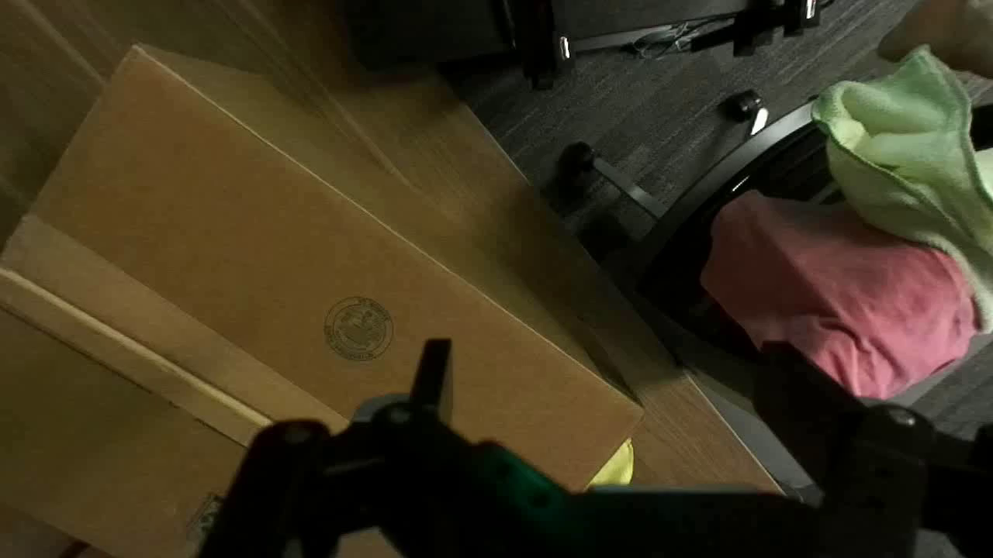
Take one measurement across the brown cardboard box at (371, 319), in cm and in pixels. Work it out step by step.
Actual span ≈ 45.2 cm
Endpoints: (76, 134), (602, 463)
Span in pixels = √((602 - 76)² + (463 - 134)²) = 620 px
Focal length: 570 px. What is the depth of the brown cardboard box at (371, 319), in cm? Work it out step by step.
Distance from the camera = focal length × actual span / span in pixels = 570 × 45.2 / 620 = 41.6 cm
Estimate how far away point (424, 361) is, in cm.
14.1
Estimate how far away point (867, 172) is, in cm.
38.6
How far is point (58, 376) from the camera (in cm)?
42.0
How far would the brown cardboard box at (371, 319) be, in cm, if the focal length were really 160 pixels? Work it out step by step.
Distance from the camera = focal length × actual span / span in pixels = 160 × 45.2 / 620 = 11.7 cm
